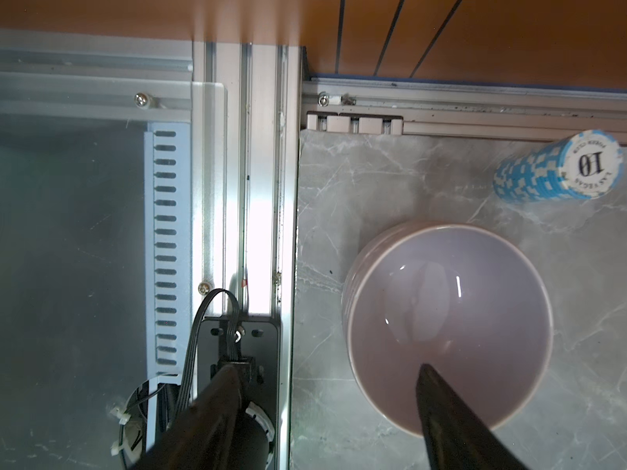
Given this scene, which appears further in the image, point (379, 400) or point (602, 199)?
point (602, 199)

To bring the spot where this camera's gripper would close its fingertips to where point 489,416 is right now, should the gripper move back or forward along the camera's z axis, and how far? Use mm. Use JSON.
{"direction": "forward", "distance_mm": 47}

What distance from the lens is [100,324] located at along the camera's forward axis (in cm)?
24.1

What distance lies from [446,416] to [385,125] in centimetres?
22.2

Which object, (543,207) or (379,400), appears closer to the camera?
(379,400)

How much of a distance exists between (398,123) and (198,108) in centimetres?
17.1

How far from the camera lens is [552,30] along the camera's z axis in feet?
0.551

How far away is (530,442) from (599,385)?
0.264 feet

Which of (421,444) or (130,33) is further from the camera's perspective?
(421,444)

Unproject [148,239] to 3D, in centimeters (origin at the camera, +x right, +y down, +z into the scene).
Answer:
(-13.9, 0.3, 23.3)

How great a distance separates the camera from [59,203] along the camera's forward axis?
234mm

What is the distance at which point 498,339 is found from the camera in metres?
0.161

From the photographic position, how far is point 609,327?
0.731 feet

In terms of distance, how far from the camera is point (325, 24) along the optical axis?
0.614 ft

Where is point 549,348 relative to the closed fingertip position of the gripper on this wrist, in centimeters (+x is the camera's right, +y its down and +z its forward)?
(12.1, 0.8, 3.9)

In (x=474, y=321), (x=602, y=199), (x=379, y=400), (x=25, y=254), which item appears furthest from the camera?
(x=25, y=254)

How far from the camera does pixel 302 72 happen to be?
223 millimetres

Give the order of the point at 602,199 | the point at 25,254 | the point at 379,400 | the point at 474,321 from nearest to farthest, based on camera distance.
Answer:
the point at 379,400, the point at 474,321, the point at 602,199, the point at 25,254

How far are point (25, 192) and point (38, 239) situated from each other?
3.8cm

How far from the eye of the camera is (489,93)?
0.813 feet

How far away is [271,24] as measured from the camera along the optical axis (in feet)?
0.632

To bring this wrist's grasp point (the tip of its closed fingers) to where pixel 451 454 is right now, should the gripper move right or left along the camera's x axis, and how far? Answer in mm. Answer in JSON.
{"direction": "right", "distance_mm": 32}

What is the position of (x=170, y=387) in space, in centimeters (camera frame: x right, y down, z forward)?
(-12.2, 12.2, 23.6)

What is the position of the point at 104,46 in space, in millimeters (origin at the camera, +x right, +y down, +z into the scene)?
(-168, -143, 221)

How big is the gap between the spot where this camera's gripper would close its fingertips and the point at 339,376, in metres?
0.158

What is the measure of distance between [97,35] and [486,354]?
1.199ft

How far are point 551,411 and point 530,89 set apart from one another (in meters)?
0.287
